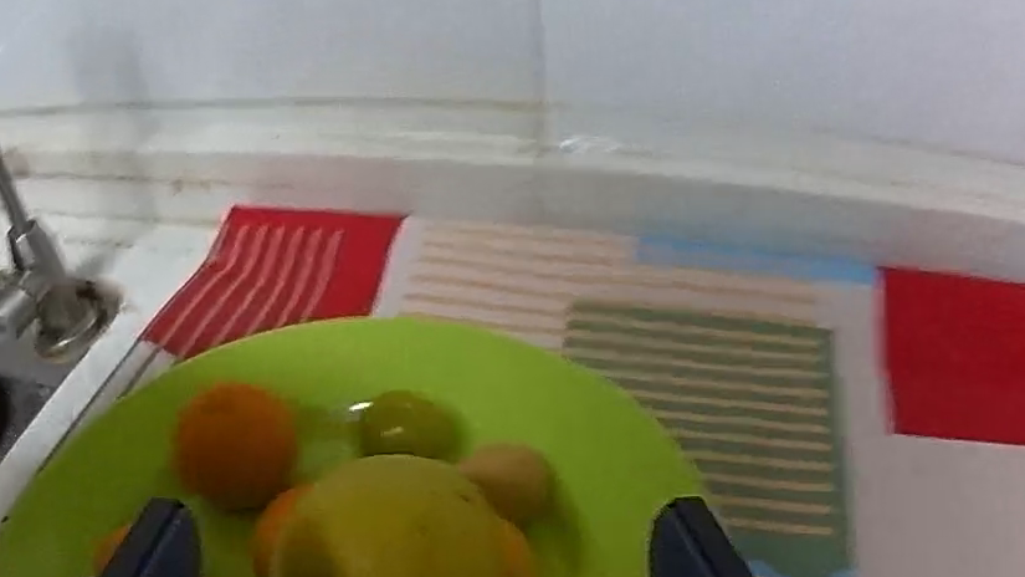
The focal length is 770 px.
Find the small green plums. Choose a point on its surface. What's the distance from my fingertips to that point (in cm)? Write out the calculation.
Where the fingertips would meet: pixel (431, 507), depth ~ 12.9 cm
Small green plums: pixel (409, 428), depth ~ 24.7 cm
Ahead = object depth - fingertip depth = 24.7 - 12.9 = 11.8 cm
Right of the fingertips ~ -0.6 cm
Down from the fingertips ~ 0.6 cm
Total distance = sqrt(ahead**2 + right**2 + down**2) = sqrt(11.8**2 + (-0.6)**2 + 0.6**2) = 11.8 cm
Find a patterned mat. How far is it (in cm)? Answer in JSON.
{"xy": [999, 388], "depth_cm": 23.7}
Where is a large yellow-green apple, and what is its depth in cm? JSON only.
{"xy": [390, 562], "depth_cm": 14.0}
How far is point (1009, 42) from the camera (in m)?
0.230
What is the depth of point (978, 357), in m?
0.247
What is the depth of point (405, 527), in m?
0.144
